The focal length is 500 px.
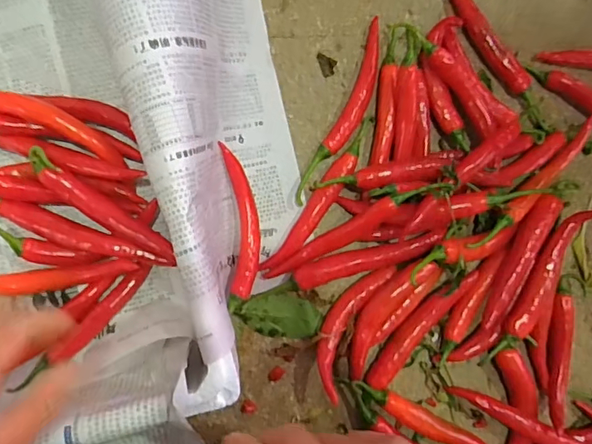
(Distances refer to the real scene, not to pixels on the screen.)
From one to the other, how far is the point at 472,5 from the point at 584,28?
0.117 meters

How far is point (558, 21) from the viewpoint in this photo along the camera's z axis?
493 mm

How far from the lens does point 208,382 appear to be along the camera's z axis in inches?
13.76

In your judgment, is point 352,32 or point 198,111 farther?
point 352,32

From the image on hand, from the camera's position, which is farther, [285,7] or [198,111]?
[285,7]

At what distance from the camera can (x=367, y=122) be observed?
0.474m

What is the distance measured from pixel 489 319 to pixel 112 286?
1.093 feet

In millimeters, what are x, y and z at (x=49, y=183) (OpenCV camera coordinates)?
(-196, -30, 387)

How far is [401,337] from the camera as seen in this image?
18.05 inches

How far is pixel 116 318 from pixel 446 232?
304mm

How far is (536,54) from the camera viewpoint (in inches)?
19.45

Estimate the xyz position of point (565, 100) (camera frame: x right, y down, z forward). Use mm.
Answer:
(262, -119, 494)

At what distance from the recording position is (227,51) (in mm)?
444

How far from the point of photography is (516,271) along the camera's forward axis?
461mm

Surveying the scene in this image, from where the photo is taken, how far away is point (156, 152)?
34.0 centimetres

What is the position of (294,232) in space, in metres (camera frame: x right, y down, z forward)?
(-0.002, 0.010, 0.458)

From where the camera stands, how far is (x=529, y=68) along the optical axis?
49.5cm

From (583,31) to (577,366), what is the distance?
32.8 cm

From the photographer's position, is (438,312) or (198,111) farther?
(438,312)

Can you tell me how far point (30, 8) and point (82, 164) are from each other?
0.478 feet

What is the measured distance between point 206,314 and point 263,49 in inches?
10.18
